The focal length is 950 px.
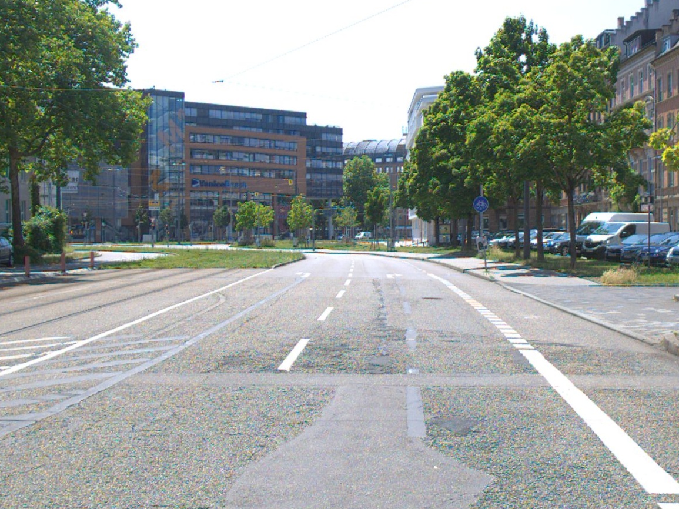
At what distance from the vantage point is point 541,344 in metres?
13.3

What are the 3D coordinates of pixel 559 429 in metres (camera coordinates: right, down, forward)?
(1.77, 1.34, 7.51)

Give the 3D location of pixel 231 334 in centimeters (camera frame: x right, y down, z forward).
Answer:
(-160, 113, 1428)

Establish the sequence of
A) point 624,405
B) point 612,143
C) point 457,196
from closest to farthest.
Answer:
1. point 624,405
2. point 612,143
3. point 457,196

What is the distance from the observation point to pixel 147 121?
5689 cm

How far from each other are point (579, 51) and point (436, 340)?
25.1 metres

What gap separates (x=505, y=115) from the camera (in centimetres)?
3715

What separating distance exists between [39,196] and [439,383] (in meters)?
67.2

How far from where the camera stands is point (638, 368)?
36.5 ft

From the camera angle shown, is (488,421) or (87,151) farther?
(87,151)

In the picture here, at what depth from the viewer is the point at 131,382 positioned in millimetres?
9868

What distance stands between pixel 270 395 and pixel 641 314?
11074mm

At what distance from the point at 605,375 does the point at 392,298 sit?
1164 cm

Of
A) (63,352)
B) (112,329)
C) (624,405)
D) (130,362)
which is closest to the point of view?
(624,405)

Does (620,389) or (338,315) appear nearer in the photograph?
(620,389)

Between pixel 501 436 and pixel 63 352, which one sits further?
pixel 63 352

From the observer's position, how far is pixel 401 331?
1470cm

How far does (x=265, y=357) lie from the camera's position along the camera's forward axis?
38.9 feet

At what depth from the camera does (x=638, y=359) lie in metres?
11.9

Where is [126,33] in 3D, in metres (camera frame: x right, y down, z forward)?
(-12.28, -12.22, 55.84)

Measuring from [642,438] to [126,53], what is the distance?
172 feet

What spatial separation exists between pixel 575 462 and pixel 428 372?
424 centimetres

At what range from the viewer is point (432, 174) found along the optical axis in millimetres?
68483
